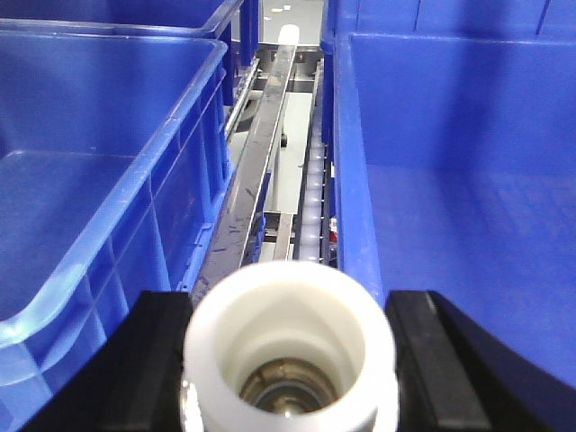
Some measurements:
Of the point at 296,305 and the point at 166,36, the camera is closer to the point at 296,305.
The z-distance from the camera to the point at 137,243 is 11.8 inches.
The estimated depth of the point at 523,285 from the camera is 17.4 inches.
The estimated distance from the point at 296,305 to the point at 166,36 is 19.6 inches.
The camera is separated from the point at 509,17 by 19.5 inches.
